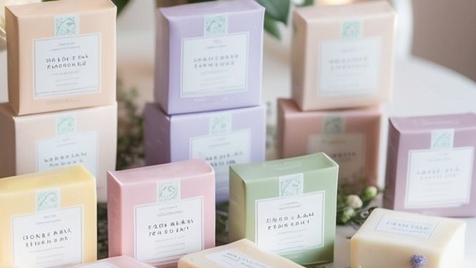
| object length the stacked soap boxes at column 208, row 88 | 14 centimetres |
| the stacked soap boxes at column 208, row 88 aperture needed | 8 centimetres |
